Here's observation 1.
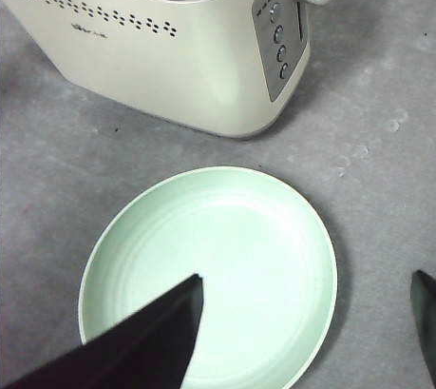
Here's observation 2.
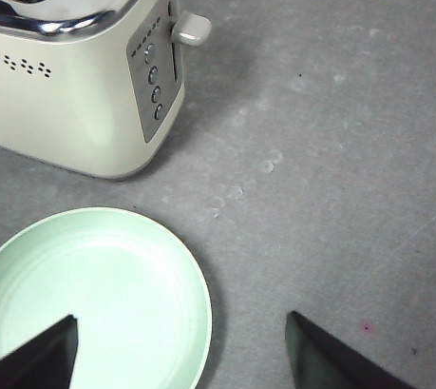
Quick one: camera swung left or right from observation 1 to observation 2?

Right.

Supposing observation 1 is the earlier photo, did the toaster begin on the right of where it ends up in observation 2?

Yes.

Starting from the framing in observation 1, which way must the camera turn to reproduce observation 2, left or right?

Right.

